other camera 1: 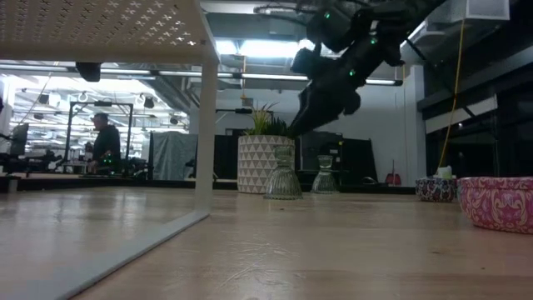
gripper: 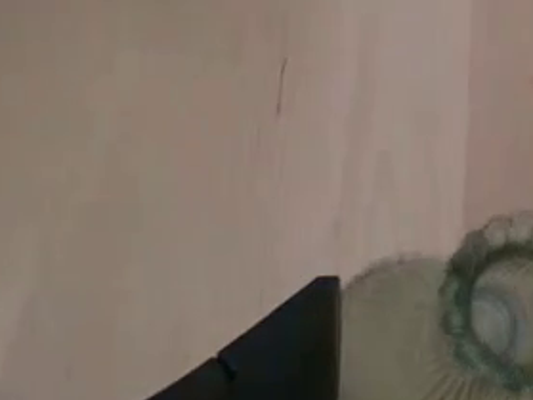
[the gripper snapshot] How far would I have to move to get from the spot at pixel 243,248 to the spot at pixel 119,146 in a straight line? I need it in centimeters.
5.6
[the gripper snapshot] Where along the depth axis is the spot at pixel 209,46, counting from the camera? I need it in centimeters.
24.2
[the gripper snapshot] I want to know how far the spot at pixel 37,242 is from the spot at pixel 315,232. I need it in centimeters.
8.9
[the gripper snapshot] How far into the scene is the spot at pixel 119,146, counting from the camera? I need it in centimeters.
22.6
